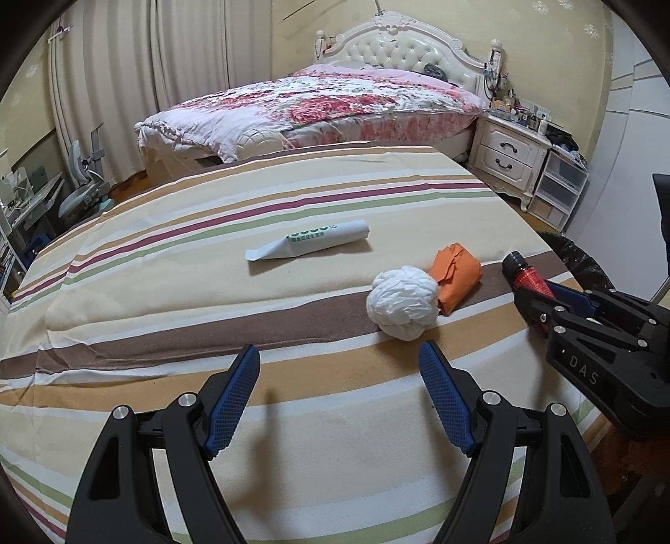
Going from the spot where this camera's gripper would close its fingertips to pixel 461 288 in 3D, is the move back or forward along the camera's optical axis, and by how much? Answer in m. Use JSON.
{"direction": "forward", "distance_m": 0.028}

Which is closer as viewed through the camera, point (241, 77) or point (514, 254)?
point (514, 254)

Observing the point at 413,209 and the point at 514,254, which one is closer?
the point at 514,254

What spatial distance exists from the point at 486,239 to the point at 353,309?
0.472 feet

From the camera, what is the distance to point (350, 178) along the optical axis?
0.272m

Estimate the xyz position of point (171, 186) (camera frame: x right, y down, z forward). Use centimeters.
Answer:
(-23.3, -13.3, 28.6)

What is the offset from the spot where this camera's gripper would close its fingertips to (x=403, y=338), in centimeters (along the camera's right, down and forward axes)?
(3.6, -0.3, 0.5)

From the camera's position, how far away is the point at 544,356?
0.427 feet

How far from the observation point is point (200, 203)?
0.818 ft

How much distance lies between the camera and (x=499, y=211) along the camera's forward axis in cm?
23.7

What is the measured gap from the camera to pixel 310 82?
1234mm

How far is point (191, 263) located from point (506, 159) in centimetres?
185.6

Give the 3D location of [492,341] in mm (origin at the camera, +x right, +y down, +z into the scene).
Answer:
(99, 39, 141)

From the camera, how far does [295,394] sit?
0.124 m

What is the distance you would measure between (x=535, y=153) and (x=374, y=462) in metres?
1.869

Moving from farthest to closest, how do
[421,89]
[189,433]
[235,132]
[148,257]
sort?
[421,89] → [235,132] → [148,257] → [189,433]

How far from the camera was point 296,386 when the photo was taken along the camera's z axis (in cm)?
12.7

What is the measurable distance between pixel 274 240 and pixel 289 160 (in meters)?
0.166

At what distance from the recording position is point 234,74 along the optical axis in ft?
6.420

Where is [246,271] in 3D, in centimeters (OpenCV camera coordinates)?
(-6.7, -0.7, 18.0)

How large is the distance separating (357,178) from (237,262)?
0.164 metres

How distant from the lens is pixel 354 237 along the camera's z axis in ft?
0.631

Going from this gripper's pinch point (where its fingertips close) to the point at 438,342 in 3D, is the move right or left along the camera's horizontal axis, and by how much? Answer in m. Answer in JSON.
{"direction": "right", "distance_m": 0.060}

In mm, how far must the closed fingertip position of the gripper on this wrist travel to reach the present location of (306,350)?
22

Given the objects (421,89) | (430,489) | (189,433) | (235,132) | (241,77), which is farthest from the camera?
(241,77)

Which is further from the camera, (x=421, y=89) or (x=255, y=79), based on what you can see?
(x=255, y=79)

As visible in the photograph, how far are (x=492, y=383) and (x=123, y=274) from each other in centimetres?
30.5
